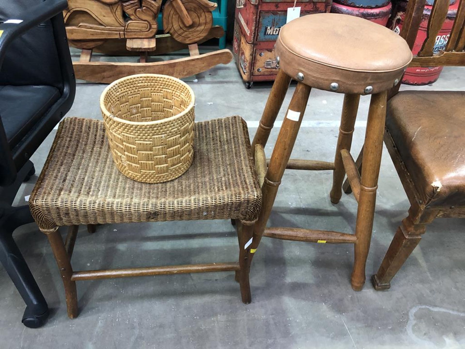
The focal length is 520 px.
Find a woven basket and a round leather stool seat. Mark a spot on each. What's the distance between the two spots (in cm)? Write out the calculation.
Woven basket: pixel (150, 126), depth ≈ 112.7 cm
Round leather stool seat: pixel (342, 53), depth ≈ 113.2 cm
Difference in the image plane ≈ 44.9 cm
Depth difference = 113.2 - 112.7 = 0.5 cm
Distance = sqrt(difference in the image plane^2 + depth difference^2) = sqrt(44.9^2 + 0.5^2) = 44.9 cm
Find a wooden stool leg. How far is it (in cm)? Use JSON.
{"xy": [369, 186], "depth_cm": 135.0}
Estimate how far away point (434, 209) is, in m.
1.29
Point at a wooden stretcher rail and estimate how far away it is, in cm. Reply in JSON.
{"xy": [155, 270], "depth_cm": 134.9}
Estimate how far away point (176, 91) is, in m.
1.27
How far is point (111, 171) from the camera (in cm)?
126.8
